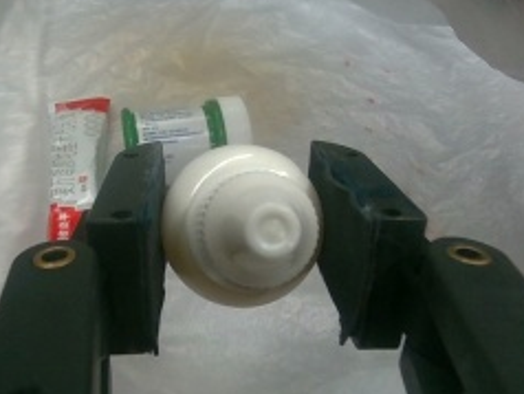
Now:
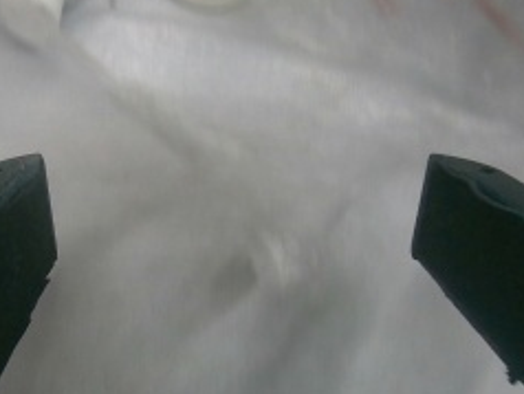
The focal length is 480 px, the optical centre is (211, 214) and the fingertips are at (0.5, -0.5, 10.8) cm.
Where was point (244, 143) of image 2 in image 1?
[233, 367]
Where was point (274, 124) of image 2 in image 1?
[248, 344]
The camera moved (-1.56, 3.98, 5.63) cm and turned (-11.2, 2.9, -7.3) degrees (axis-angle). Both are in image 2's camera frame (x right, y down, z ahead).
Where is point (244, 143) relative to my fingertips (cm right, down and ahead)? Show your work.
In image 1: (233, 367)
Lens distortion: small
Corrected for the turn = (233, 367) rotated by (11.2, -2.9, 7.3) degrees = (195, 269)
Shift in y = 269 − 143 = 126 px
Pixels from centre = 269 − 214 = 55 px
Depth = (focal length × move down − pixels from centre × move ahead) / shift = (480 × 3.98 − 55 × 5.63) / 126 = (1910.4 − 309.65) / 126 = 1600.75 / 126 = 12.7 cm
Right of the camera = (x − centre x) × depth / focal length = (244 − 211) × 12.7 / 480 = 0.9 cm
Down from the camera = (y − centre y) × depth / focal length = (143 − 214) × 12.7 / 480 = -1.9 cm
Offset = (right, down, depth) − fingertips = (0.9, -1.9, 12.7) − (0.5, -0.5, 10.8) = (0.4, -1.4, 1.9) cm
If I closed now, would that point be between the fingertips? no
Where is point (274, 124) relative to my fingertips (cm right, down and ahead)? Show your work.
In image 1: (248, 344)
Lens distortion: small
Corrected for the turn = (248, 344) rotated by (11.2, -2.9, 7.3) degrees = (212, 249)
Shift in y = 249 − 124 = 125 px
Pixels from centre = 249 − 214 = 35 px
Depth = (focal length × move down − pixels from centre × move ahead) / shift = (480 × 3.98 − 35 × 5.63) / 125 = (1910.4 − 197.05) / 125 = 1713.35 / 125 = 13.7 cm
Right of the camera = (x − centre x) × depth / focal length = (274 − 211) × 13.7 / 480 = 1.8 cm
Down from the camera = (y − centre y) × depth / focal length = (124 − 214) × 13.7 / 480 = -2.6 cm
Offset = (right, down, depth) − fingertips = (1.8, -2.6, 13.7) − (0.5, -0.5, 10.8) = (1.3, -2.1, 2.9) cm
If I closed now, would that point be between the fingertips? no
